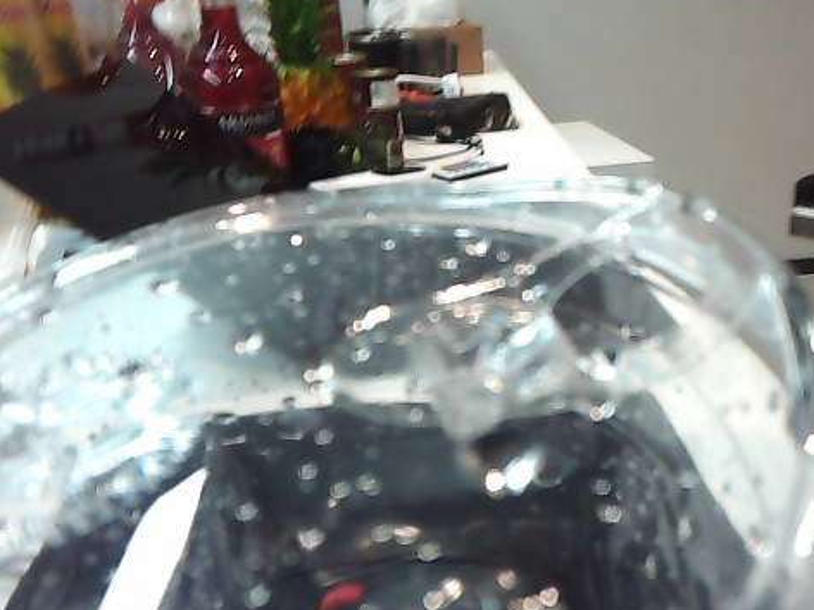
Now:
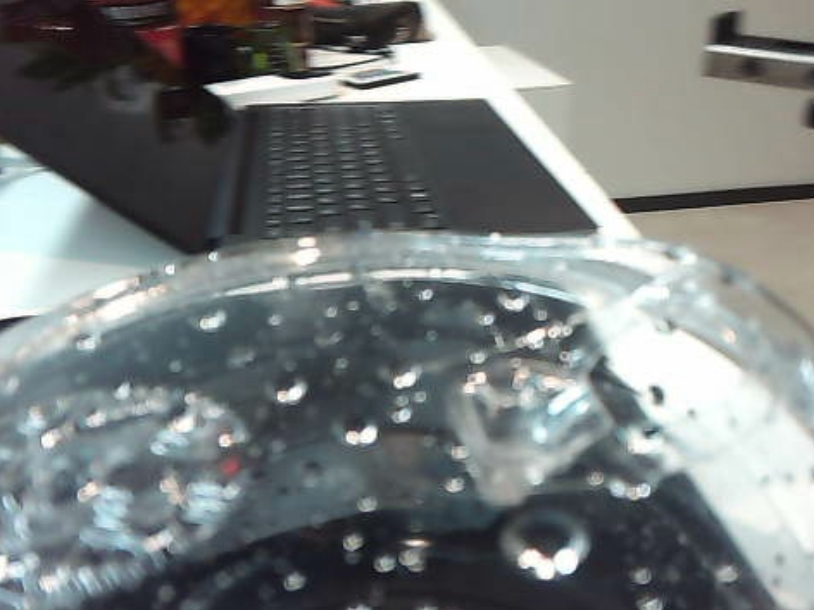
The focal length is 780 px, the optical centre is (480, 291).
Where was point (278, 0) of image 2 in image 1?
[376, 103]
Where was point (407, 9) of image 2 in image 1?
[495, 100]
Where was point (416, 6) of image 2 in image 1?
[505, 97]
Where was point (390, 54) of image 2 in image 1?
[478, 143]
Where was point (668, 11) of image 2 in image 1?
[752, 81]
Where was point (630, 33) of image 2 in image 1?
[713, 105]
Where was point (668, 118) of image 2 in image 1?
[755, 186]
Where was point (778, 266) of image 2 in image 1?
out of view
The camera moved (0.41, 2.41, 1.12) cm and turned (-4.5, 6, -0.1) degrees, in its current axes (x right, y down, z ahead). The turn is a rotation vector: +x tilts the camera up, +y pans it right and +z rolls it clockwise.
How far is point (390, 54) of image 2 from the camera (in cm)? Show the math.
Same point in image 1: (478, 143)
Lens distortion: small
Corrected for the turn = (478, 143) rotated by (4.5, -6, 0.1) degrees = (395, 77)
Shift in y = 77 - 54 = 23 px
Pixels from centre = 77 - 291 = -214 px
Depth = (focal length × move down - pixels from centre × move ahead) / shift = (780 × 2.41 - (-214) × 1.12) / 23 = (1879.8 - (-239.68)) / 23 = 2119.48 / 23 = 92.2 cm
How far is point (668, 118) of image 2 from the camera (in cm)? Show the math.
Same point in image 1: (755, 186)
Lens distortion: small
Corrected for the turn = (755, 186) rotated by (4.5, -6, 0.1) degrees = (669, 127)
Shift in y = 127 - 118 = 9 px, too small to triangulate
Estimated depth ≈ 221.0 cm
